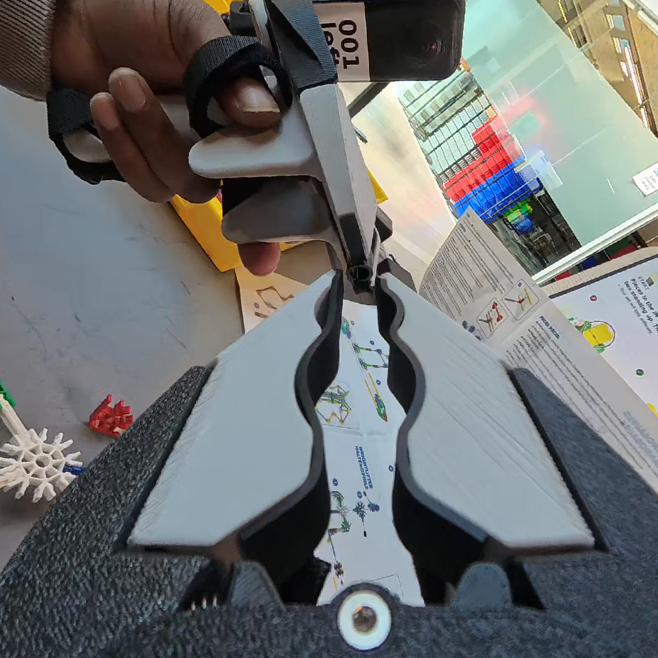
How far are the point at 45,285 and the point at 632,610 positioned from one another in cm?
35.3

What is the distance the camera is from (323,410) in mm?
464

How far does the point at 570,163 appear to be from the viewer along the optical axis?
14.375 feet

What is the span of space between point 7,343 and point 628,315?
1.663 ft

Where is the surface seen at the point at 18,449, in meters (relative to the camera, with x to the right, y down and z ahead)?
(-0.155, 0.061, 0.245)

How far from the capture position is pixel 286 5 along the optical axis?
6.70 inches

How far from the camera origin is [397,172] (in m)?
4.105

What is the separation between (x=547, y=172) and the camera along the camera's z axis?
4.534m

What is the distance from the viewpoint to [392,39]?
0.234 m

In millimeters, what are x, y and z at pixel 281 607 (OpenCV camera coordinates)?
(-5, 33, 54)

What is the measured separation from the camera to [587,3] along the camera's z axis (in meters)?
4.609

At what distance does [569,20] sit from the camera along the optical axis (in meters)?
4.771

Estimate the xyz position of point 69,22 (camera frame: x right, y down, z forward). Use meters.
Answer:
(-0.109, -0.131, 0.205)

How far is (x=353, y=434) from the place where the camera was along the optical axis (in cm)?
47.7
